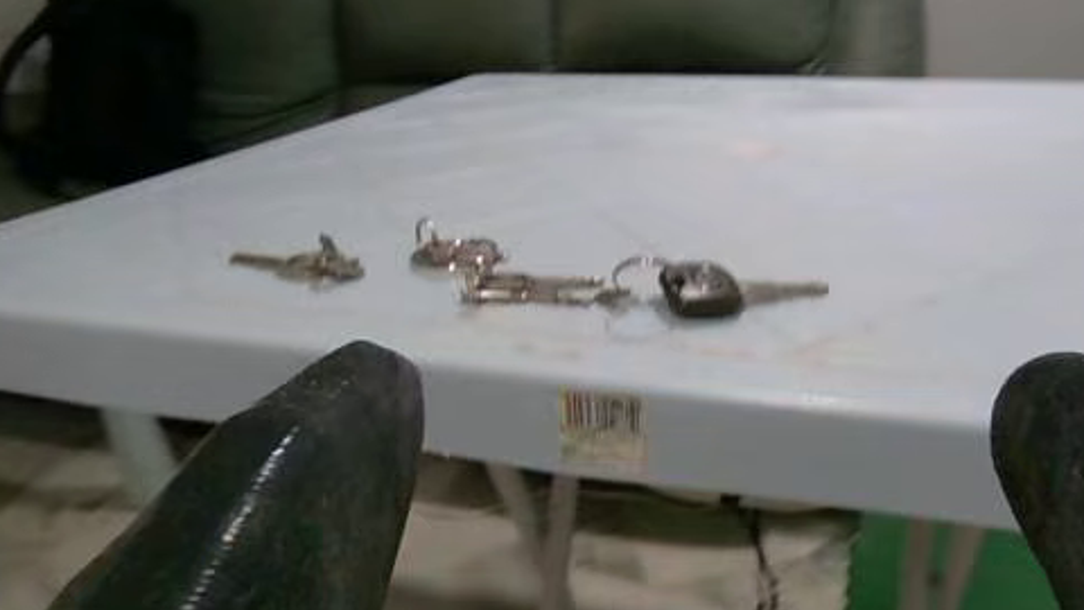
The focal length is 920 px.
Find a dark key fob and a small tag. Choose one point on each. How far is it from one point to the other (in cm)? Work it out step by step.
Dark key fob: pixel (701, 290), depth ≈ 40.1 cm
Small tag: pixel (599, 425), depth ≈ 34.9 cm
Difference in the image plane ≈ 6.8 cm
Depth difference = 40.1 - 34.9 = 5.2 cm
Straight-line distance = sqrt(difference in the image plane^2 + depth difference^2) = sqrt(6.8^2 + 5.2^2) = 8.6 cm
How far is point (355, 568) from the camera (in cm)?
8.0
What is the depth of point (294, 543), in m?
0.069
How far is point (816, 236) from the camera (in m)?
0.510
